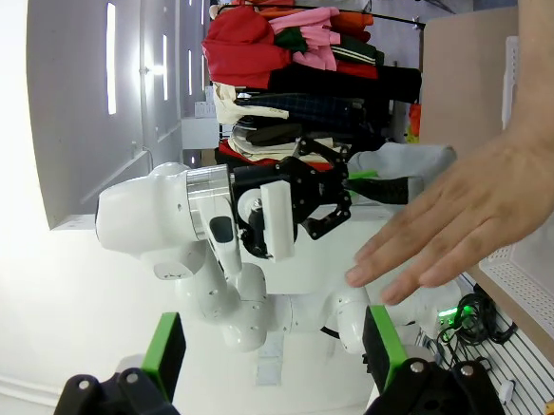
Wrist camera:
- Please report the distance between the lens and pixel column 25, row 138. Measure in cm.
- 156 centimetres.
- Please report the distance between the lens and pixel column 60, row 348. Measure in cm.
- 201 centimetres.
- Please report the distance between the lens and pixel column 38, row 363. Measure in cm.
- 204 centimetres.
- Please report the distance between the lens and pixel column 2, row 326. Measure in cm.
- 192 centimetres.
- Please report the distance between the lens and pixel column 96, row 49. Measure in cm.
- 232 centimetres.
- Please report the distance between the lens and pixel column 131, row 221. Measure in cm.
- 39 centimetres.
